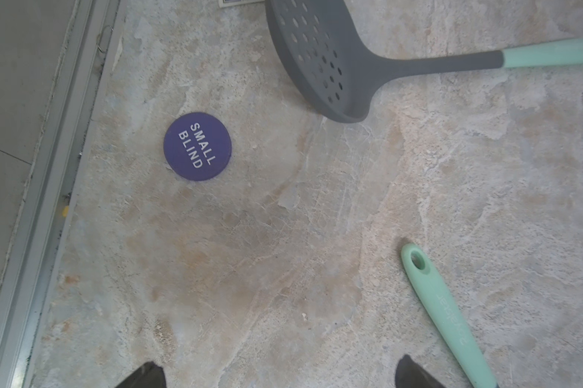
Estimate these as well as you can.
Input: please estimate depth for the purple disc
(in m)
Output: Looks like 0.177 m.
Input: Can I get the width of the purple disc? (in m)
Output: My estimate is 0.047 m.
